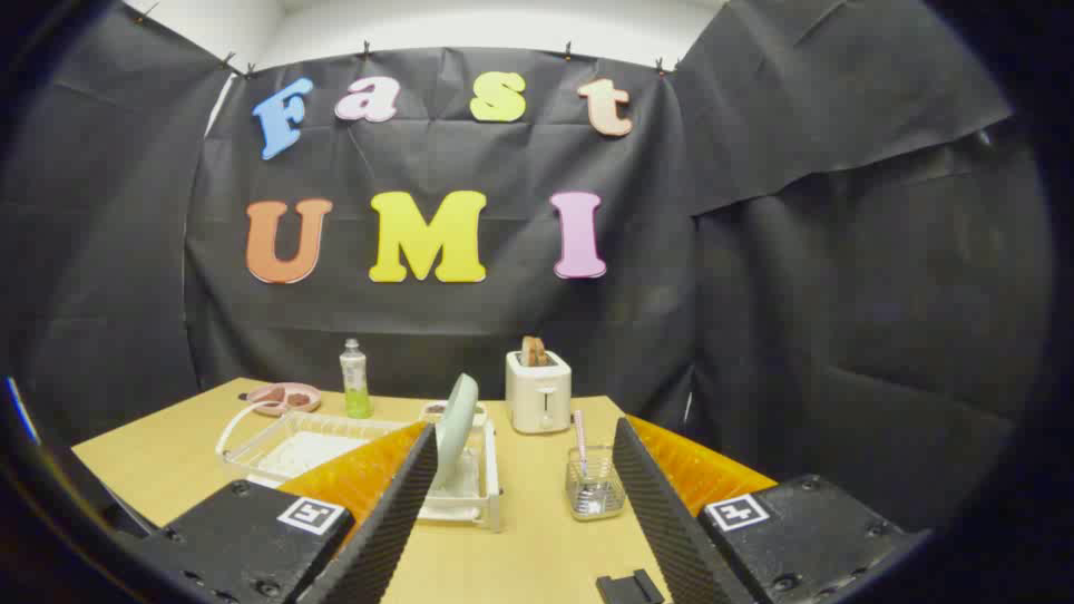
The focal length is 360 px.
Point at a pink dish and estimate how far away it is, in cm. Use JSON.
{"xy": [284, 397], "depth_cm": 72.8}
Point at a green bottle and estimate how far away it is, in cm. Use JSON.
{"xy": [354, 381], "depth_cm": 73.4}
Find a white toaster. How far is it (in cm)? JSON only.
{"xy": [539, 390], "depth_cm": 70.8}
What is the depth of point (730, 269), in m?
0.95
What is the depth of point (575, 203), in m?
1.11
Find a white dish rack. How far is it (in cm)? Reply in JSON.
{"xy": [487, 499], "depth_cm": 36.0}
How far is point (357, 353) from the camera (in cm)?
75.5
